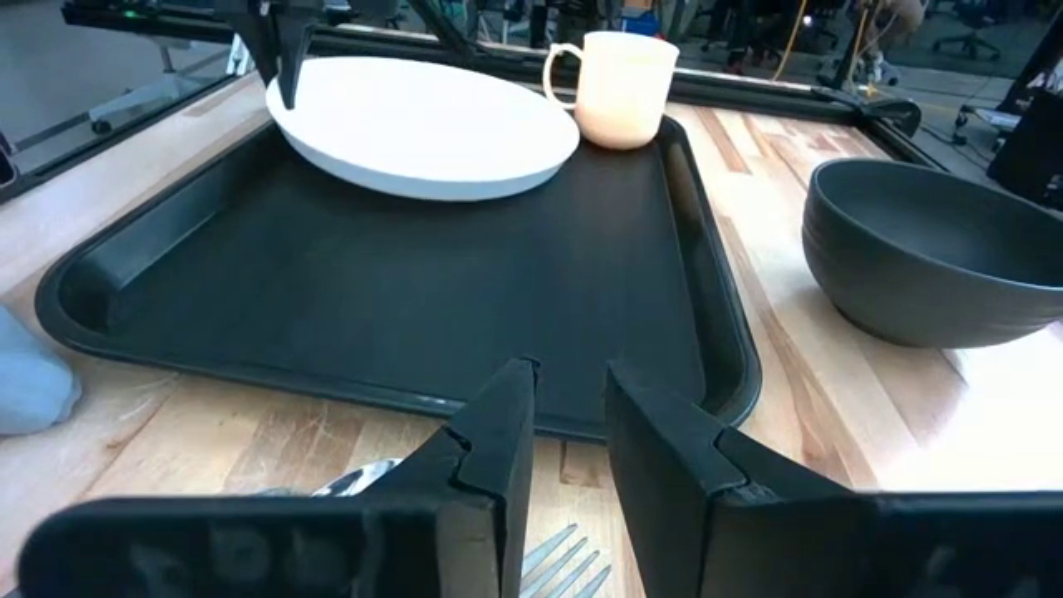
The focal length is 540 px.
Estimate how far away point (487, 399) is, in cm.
8.5
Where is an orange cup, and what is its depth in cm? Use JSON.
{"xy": [618, 87], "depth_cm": 47.6}
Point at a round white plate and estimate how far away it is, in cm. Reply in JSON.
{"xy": [424, 120], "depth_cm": 53.6}
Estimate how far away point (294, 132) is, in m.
0.405
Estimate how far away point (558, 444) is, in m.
0.249
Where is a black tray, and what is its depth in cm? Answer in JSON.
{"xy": [417, 268], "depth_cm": 34.2}
